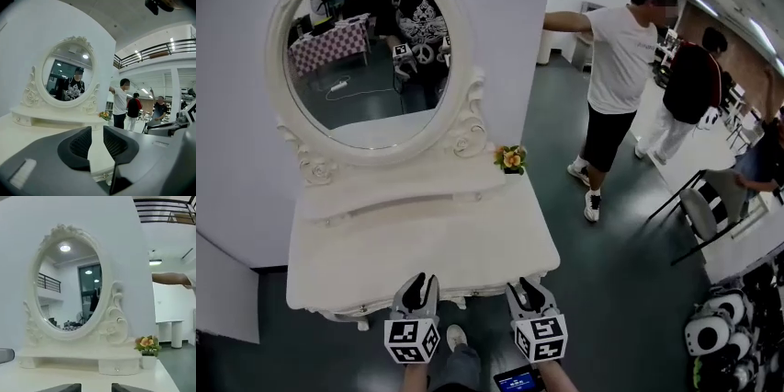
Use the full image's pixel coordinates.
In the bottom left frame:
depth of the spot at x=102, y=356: 40 centimeters.
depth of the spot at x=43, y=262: 74 centimeters.
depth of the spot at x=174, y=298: 301 centimeters.
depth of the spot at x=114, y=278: 59 centimeters.
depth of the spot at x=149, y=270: 59 centimeters.
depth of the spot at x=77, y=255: 69 centimeters.
